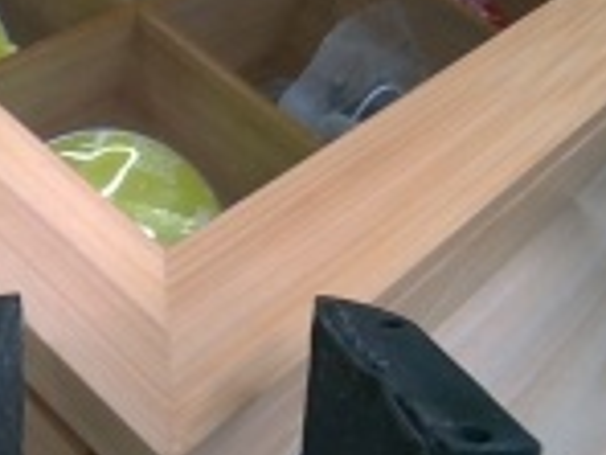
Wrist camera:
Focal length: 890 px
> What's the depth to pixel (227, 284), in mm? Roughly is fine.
106mm
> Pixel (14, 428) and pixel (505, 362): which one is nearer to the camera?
pixel (14, 428)
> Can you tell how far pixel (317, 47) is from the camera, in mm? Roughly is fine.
244mm
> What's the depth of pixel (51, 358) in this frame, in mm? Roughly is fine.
92mm
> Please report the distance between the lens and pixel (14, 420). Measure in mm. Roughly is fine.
88mm
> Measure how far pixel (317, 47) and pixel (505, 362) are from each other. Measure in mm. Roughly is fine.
99mm
